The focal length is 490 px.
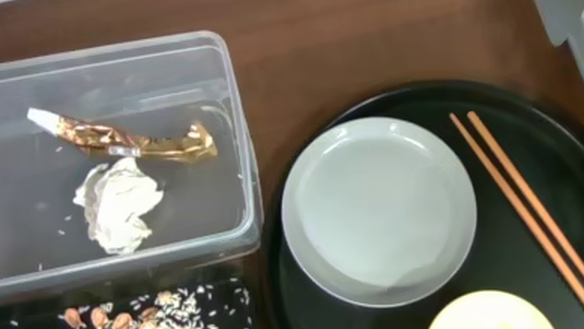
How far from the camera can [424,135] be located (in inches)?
19.13

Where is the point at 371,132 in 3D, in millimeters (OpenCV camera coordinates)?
(83, -32, 498)

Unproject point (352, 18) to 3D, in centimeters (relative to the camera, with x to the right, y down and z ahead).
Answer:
(7.0, -16.4, 56.1)

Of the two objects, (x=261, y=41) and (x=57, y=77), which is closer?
(x=57, y=77)

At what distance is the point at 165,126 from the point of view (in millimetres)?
533

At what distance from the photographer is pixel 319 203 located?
48.8 cm

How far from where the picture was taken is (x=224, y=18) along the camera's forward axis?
577mm

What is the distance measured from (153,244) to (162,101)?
0.486 feet

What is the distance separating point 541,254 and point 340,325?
0.691ft

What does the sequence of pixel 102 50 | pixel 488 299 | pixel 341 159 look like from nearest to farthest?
pixel 488 299
pixel 102 50
pixel 341 159

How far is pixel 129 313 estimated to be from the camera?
473mm

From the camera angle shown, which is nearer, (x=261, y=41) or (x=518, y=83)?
(x=518, y=83)

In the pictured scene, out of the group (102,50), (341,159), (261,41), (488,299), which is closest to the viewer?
(488,299)

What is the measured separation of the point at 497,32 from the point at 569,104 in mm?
115

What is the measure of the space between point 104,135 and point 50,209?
9.3 centimetres

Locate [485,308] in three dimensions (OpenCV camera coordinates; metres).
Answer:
(0.173, 0.129, 0.408)

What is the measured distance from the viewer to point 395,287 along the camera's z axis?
45.3 centimetres

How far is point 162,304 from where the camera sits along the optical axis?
18.57 inches

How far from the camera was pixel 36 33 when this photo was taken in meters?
0.59

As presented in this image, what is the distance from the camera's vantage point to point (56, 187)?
20.59 inches

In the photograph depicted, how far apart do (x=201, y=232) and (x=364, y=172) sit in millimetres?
171

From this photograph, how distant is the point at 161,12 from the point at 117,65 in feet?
0.46

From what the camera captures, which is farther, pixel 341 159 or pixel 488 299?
pixel 341 159
